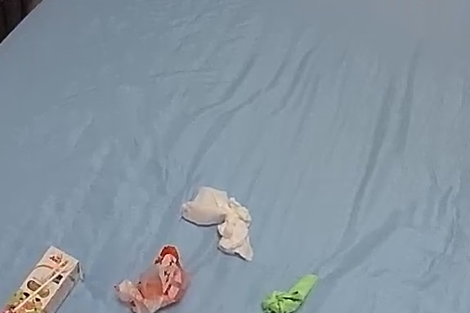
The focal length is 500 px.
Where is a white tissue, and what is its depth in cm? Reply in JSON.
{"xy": [209, 208], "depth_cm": 68.3}
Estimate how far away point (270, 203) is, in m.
0.720
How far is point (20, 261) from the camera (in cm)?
68.3
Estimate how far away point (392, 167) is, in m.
0.753
